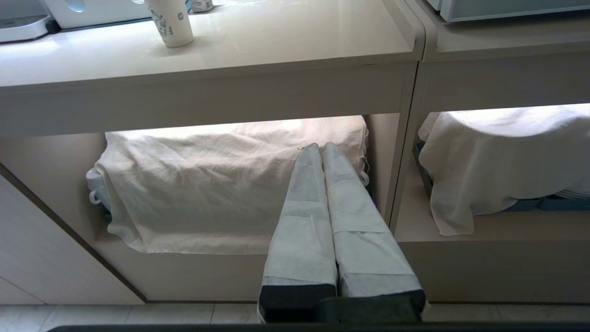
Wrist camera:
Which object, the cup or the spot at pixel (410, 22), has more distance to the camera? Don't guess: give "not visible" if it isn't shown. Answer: The cup
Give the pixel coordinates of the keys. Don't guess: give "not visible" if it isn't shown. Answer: not visible
